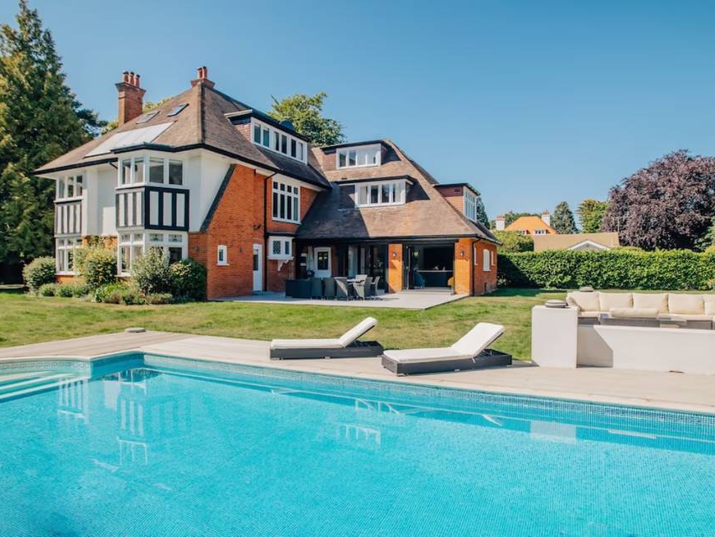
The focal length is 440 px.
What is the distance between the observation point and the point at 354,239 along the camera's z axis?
2304cm

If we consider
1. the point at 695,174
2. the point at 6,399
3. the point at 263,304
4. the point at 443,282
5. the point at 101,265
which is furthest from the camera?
the point at 695,174

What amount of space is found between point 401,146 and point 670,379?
77.4ft

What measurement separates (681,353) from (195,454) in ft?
24.6

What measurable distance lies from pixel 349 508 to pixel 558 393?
136 inches

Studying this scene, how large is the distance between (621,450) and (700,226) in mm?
44308

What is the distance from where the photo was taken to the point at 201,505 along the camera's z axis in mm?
4032

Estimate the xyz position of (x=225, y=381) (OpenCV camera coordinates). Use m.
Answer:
(-2.36, 2.02, 7.94)

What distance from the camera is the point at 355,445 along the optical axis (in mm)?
5344

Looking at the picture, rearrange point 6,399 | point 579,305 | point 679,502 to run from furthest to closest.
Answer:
point 579,305 → point 6,399 → point 679,502

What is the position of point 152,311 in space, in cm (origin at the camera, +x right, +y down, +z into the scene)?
(-691, 145, 1499)

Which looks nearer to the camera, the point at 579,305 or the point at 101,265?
the point at 579,305

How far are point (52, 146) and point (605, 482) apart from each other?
32492 millimetres

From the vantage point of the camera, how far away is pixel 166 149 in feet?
59.6

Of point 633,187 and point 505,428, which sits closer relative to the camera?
point 505,428

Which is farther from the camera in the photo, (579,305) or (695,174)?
(695,174)

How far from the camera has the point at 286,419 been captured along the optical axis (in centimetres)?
616

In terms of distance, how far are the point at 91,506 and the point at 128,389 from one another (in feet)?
12.8

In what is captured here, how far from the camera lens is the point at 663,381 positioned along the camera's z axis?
649cm

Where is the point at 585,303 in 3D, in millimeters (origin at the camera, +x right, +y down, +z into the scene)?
(6372, 970, 11989)

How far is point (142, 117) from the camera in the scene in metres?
23.7

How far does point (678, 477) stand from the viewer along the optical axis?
4346 mm

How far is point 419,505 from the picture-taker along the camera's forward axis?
4.03 metres
